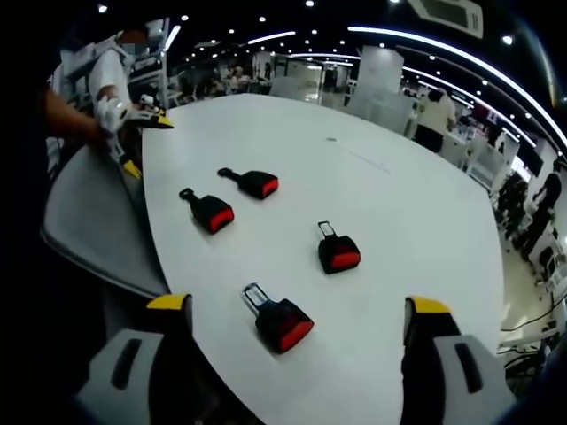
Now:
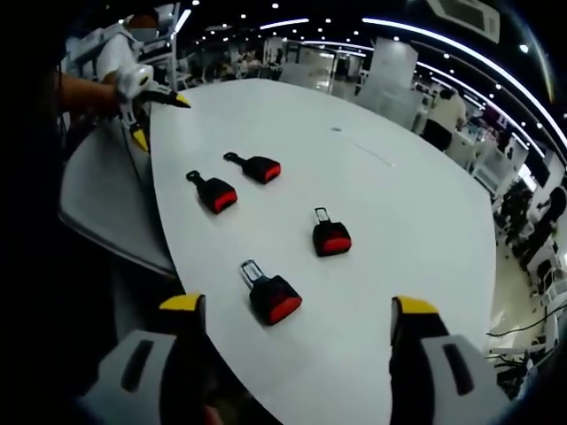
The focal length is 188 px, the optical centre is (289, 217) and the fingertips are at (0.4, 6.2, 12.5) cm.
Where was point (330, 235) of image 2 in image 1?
[338, 250]
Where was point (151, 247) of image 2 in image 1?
[146, 273]
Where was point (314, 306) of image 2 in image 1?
[326, 327]
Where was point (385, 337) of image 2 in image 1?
[398, 339]
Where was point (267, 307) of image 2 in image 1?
[276, 334]
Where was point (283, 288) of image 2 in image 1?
[291, 312]
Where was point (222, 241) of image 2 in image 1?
[221, 263]
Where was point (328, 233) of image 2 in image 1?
[335, 248]
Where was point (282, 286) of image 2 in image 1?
[290, 310]
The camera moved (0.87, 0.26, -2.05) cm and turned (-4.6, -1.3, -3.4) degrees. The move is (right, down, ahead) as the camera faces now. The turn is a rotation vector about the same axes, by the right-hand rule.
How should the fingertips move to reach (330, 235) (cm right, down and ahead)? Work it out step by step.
In image 1: (338, 250)
Lens distortion: small
Corrected for the turn = (338, 250) rotated by (4.6, 1.3, 3.4) degrees = (340, 238)
Shift in x = 340 - 330 = 10 px
Pixels from centre = 340 - 289 = 51 px
Depth = (focal length * move right - pixels from centre * move ahead) / shift = (188 * 0.87 - 51 * (-2.05)) / 10 = (163.56 - (-104.55)) / 10 = 268.11 / 10 = 26.8 cm
Right of the camera ≈ 6.0 cm
Down from the camera ≈ 2.7 cm
Offset = (right, down, depth) - fingertips = (6.0, 2.7, 26.8) - (0.4, 6.2, 12.5) = (5.6, -3.5, 14.3) cm
If I closed now, would that point be between the fingertips? no
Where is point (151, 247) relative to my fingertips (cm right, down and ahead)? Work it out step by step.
In image 1: (146, 273)
Lens distortion: too large to triangulate
Estimated depth ≈ 22.9 cm
Right of the camera ≈ -21.1 cm
Down from the camera ≈ 4.6 cm
Offset = (right, down, depth) - fingertips = (-21.1, 4.6, 22.9) - (0.4, 6.2, 12.5) = (-21.5, -1.6, 10.4) cm
If I closed now, would that point be between the fingertips? no
